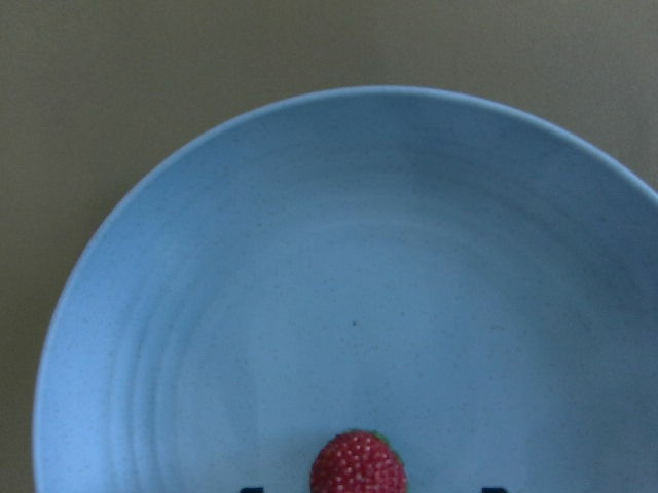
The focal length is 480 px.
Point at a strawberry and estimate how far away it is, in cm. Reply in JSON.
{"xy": [357, 464], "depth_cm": 15.7}
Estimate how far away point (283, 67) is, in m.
0.18
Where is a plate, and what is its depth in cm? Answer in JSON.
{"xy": [361, 257], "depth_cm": 16.9}
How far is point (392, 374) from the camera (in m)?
0.17
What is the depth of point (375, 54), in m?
0.17
